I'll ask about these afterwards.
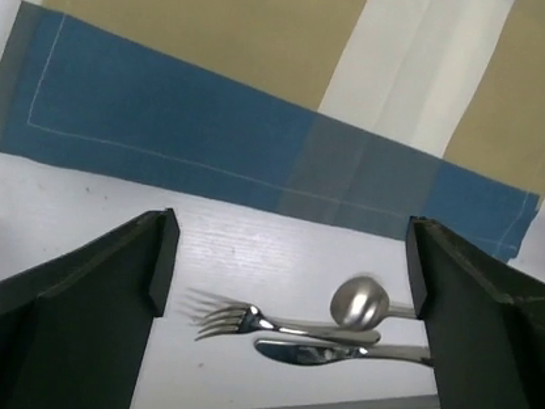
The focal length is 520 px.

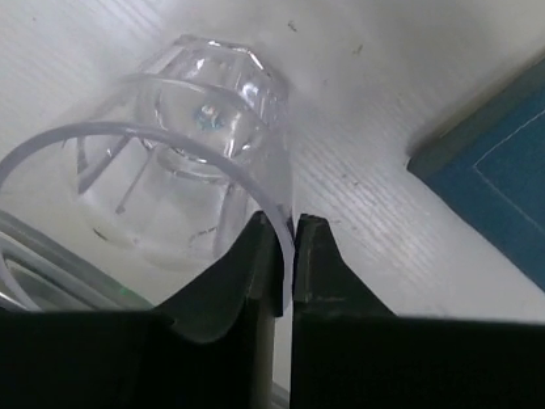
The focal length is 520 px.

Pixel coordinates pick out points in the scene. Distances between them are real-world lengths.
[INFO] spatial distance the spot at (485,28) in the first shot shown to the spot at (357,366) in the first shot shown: 32cm
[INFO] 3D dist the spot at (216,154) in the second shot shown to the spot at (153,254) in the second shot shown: 7cm
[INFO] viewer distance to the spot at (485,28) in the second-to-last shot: 39cm
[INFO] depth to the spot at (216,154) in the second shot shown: 21cm
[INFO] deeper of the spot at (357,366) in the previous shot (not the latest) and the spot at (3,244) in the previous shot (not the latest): the spot at (357,366) in the previous shot (not the latest)
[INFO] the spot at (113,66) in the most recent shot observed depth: 20cm
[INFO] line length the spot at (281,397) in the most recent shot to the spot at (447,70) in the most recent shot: 17cm
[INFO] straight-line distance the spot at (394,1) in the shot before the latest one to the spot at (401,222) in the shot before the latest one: 18cm
